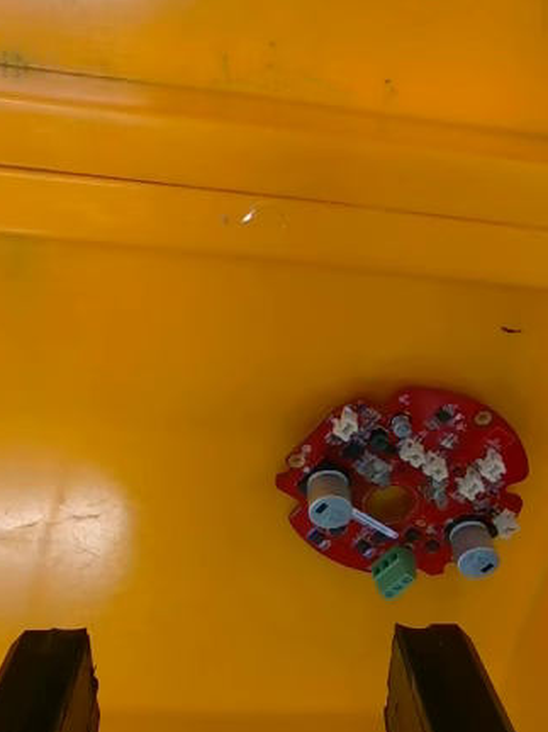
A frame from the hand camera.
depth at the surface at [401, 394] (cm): 23.8
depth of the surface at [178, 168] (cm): 14.8
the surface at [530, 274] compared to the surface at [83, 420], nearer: surface at [530, 274]
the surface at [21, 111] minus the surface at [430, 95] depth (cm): -7.0
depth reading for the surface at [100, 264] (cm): 22.0
